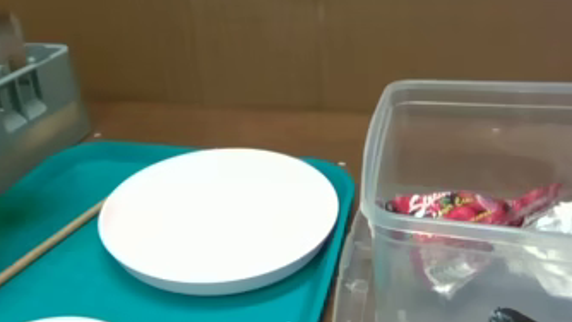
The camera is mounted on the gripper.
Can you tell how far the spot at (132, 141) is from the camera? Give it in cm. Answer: 60 centimetres
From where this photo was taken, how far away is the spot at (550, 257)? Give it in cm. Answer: 26 centimetres
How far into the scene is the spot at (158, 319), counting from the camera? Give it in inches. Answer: 14 inches
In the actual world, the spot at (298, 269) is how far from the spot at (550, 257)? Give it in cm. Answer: 17 centimetres
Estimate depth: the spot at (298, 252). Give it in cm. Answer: 39 centimetres
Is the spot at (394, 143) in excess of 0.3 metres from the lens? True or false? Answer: true
